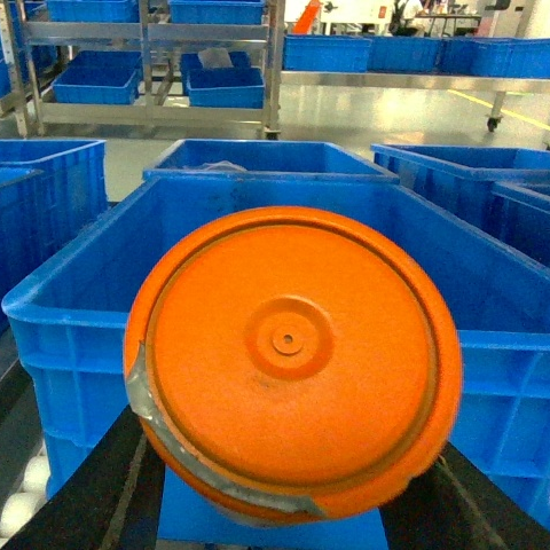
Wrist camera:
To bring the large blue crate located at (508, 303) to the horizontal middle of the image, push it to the left.
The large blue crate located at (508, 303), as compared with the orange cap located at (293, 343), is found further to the right in the image.
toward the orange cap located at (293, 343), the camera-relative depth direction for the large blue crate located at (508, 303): closer
